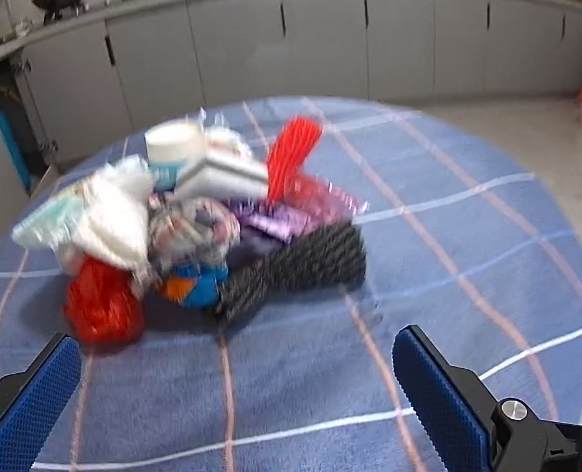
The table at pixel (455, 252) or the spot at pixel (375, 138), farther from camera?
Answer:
The spot at pixel (375, 138) lies farther out.
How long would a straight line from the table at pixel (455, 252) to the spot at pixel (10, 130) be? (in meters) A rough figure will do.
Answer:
That's roughly 1.89 meters.
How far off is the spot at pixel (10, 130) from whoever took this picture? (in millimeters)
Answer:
Roughly 1407 millimeters from the viewpoint.
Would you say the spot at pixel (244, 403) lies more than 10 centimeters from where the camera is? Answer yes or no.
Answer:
yes
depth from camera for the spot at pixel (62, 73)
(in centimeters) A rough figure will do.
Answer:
Its depth is about 145 centimeters.
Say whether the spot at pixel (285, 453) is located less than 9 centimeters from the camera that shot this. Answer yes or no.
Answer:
no
